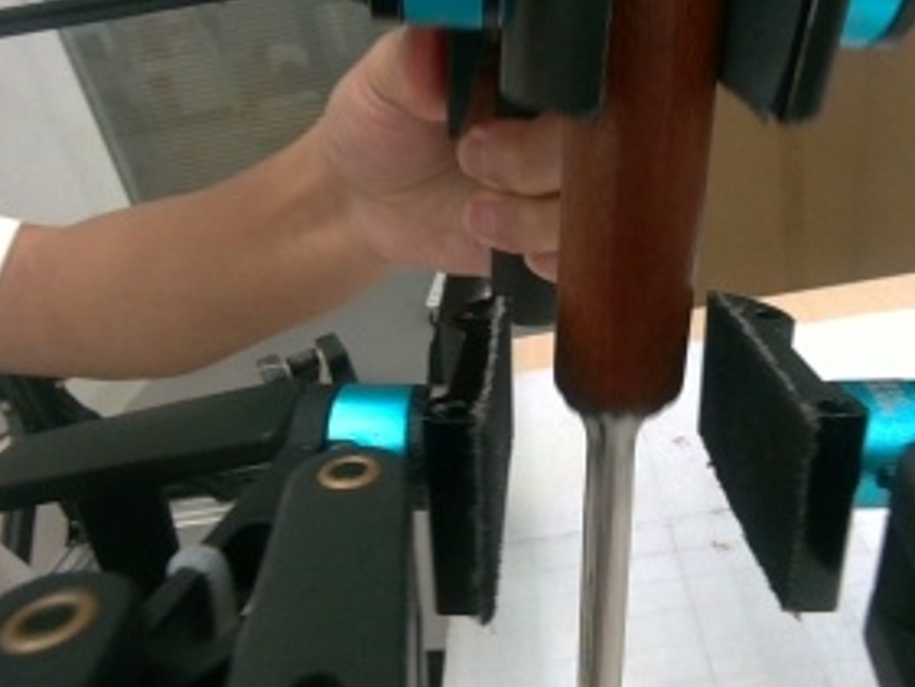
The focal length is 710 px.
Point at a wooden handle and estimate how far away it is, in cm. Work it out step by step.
Pixel: (639, 148)
Edge pixels: (564, 166), (704, 181)
Size in pixels = √((704 − 564)² + (181 − 166)²) = 141 px
True size ≈ 1.6 cm
Depth = focal length × true size ÷ size in pixels = 710 × 1.6 ÷ 141 = 8.1 cm
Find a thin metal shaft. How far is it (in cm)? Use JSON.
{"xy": [610, 431], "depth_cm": 9.2}
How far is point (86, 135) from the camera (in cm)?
240.7
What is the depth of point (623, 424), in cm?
9.1
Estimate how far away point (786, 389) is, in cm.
7.9
